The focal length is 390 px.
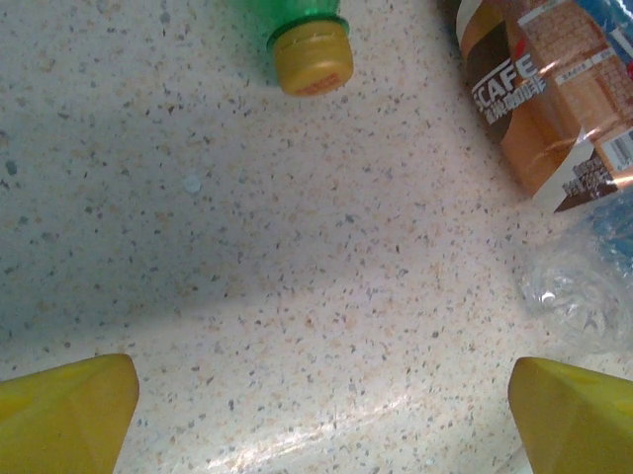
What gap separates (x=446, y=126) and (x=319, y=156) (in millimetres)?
75

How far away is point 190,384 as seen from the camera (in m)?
0.155

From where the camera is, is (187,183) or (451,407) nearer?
(187,183)

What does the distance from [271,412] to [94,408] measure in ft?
0.327

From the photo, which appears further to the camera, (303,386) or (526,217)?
(526,217)

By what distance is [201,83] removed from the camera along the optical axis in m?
0.164

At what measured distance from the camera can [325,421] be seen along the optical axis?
17.3cm

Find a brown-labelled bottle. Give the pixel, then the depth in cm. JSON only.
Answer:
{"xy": [554, 99], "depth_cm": 16.4}

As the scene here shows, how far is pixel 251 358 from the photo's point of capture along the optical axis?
0.538 feet

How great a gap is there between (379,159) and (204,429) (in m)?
0.144

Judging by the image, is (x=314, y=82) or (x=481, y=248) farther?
(x=481, y=248)

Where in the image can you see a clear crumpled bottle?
(584, 286)

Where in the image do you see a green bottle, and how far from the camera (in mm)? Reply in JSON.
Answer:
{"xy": [308, 50], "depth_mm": 137}

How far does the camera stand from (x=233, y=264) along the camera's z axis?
16.4 cm

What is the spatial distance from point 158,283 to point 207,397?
1.99 inches

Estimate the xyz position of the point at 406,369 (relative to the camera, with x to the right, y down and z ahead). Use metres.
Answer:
(0.044, 0.065, 0.188)

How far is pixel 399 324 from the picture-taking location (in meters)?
0.188

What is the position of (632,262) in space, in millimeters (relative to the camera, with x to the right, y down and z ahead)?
(185, 15, 223)

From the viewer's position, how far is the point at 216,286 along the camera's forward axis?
161mm

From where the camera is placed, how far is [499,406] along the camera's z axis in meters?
0.205
